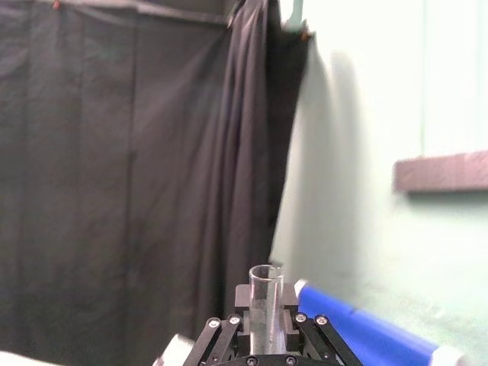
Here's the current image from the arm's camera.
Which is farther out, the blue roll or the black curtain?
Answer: the black curtain
